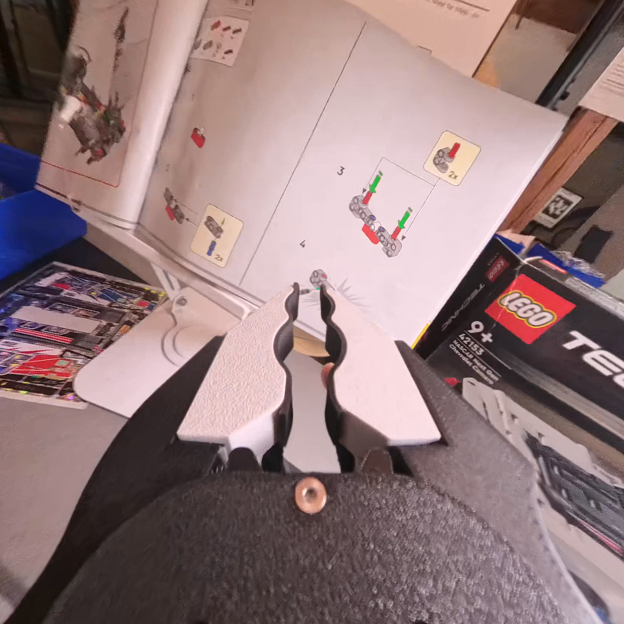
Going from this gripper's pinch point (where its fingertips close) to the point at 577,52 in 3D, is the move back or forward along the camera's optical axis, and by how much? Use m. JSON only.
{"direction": "forward", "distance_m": 0.499}

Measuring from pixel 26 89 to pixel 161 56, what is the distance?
4.550 meters

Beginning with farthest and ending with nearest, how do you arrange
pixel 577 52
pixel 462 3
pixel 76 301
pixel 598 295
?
pixel 577 52
pixel 76 301
pixel 598 295
pixel 462 3

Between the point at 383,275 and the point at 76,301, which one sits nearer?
the point at 383,275

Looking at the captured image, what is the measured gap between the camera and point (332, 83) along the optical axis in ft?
0.557

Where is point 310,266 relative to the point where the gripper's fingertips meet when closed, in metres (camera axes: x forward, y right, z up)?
(0.039, -0.001, 0.019)

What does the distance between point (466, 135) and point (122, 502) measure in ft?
0.768

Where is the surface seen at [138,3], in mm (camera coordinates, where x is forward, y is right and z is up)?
(185, -123, 219)

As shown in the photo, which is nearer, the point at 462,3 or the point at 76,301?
the point at 462,3

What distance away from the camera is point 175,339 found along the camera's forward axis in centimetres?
34.0

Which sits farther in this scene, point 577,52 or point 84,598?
point 577,52

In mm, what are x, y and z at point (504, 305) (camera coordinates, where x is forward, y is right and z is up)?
(213, 156, 5)

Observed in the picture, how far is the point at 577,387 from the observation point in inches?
7.39

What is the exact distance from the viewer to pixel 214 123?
0.609 feet

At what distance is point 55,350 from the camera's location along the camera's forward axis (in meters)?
0.290

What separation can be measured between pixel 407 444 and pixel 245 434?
0.039m

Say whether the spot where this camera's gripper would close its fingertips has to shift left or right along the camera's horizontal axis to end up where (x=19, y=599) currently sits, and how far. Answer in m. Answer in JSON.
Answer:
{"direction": "left", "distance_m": 0.189}

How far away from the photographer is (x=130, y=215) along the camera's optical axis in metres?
0.209

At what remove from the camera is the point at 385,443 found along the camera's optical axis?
63 mm

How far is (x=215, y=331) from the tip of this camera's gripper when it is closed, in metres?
0.264

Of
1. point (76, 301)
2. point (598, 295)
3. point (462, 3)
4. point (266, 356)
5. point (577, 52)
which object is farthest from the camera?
point (577, 52)

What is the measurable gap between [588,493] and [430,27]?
0.343 metres

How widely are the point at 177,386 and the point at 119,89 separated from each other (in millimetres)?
251

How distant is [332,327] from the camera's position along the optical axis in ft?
0.333

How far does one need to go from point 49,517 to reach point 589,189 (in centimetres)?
627.8

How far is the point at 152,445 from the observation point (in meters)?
0.061

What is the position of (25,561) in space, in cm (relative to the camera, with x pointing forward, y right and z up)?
(18.1, -19.8, -17.2)
